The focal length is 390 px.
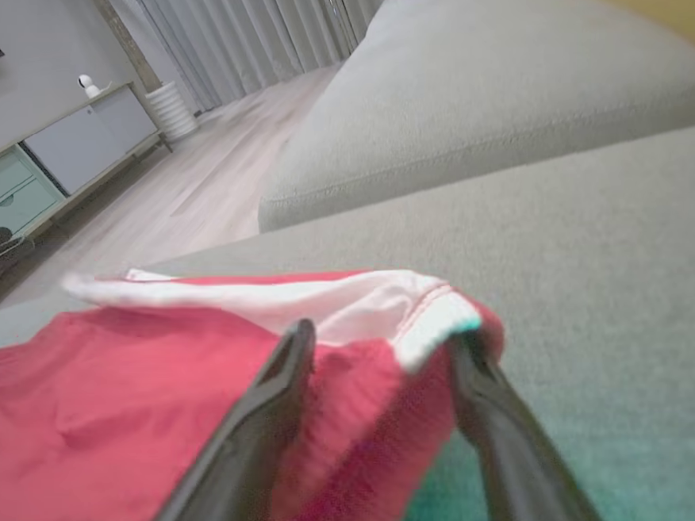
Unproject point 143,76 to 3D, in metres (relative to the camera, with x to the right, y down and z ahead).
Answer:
(-1.464, -1.318, 3.017)

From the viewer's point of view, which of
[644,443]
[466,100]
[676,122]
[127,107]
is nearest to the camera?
[644,443]

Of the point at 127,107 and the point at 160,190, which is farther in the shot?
the point at 127,107

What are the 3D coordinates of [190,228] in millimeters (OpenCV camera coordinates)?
(-600, -118, 1566)

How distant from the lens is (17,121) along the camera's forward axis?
2.327 m

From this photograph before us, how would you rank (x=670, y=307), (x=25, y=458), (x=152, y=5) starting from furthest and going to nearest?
(x=152, y=5) → (x=25, y=458) → (x=670, y=307)

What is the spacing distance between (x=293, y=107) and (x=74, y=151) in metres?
1.234

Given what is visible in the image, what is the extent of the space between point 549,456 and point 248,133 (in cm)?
257.3

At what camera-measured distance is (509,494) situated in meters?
0.058

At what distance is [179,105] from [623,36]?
3.208m

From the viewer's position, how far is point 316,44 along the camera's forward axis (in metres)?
3.318

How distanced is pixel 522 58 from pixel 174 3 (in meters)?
3.762

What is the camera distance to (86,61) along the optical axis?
111.43 inches

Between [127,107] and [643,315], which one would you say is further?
[127,107]

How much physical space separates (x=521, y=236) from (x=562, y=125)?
25.0cm

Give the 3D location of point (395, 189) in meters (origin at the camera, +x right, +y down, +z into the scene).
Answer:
(0.054, -0.078, 0.441)

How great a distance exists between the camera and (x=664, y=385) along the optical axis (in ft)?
0.354

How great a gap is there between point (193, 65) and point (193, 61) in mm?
33

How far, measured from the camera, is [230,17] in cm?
334.7

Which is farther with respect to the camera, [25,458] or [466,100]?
[466,100]

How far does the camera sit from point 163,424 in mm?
161

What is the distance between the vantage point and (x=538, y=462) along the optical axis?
6.0cm

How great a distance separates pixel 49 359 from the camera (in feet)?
0.822
